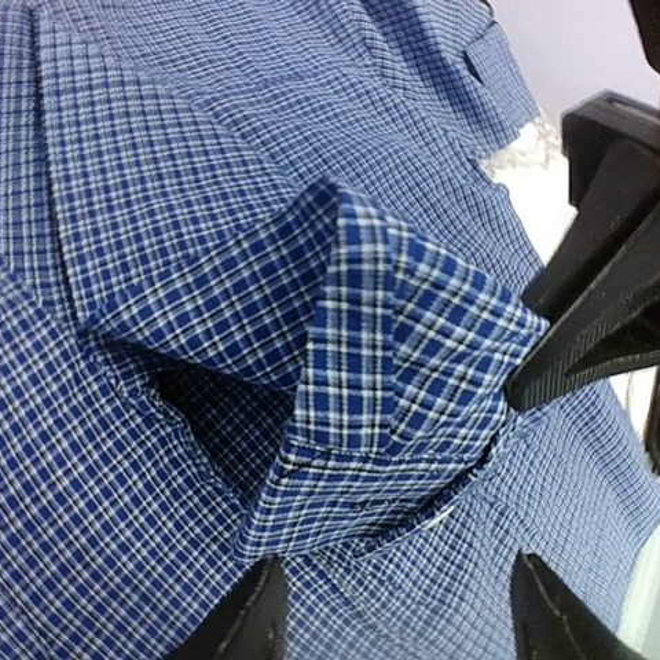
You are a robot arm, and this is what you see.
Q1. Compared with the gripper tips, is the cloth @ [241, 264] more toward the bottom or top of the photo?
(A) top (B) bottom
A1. (A)

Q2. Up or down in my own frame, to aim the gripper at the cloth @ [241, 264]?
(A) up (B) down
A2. (A)

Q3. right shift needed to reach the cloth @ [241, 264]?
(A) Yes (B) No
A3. (B)

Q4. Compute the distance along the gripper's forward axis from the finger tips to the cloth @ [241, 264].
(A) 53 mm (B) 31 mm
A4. (A)

